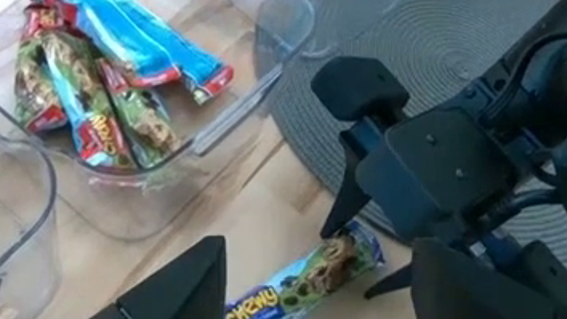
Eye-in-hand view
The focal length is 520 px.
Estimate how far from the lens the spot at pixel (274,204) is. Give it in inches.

14.2 inches.

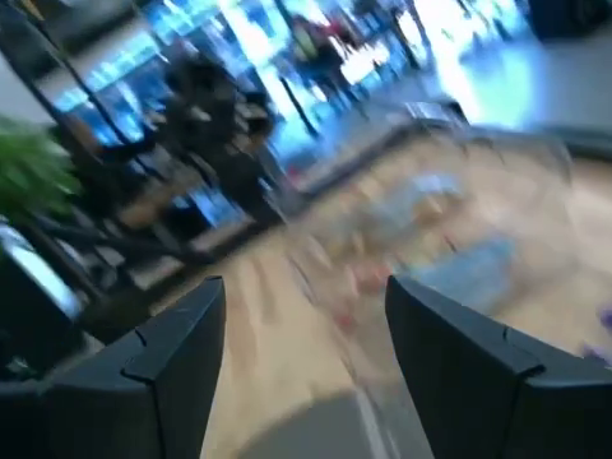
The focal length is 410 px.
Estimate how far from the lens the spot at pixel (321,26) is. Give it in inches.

174.7 inches.

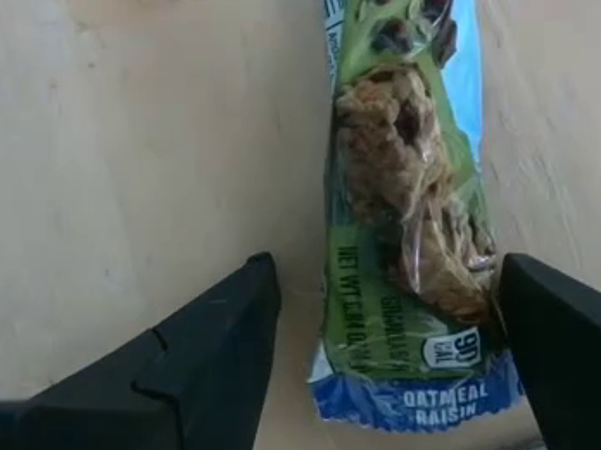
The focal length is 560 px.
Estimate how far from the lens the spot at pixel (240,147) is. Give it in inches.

4.5 inches.

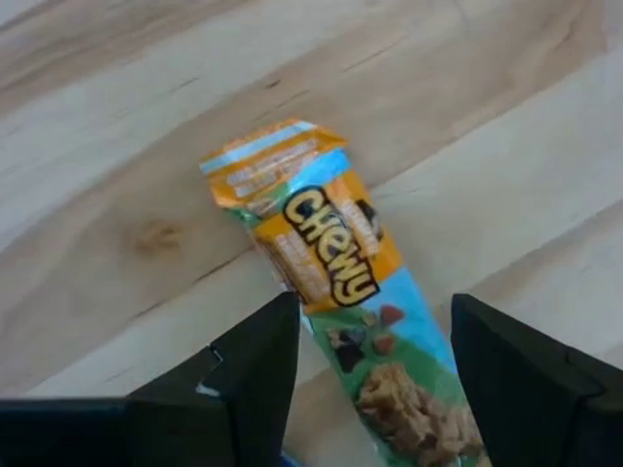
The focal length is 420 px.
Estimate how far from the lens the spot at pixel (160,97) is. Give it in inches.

4.7 inches.

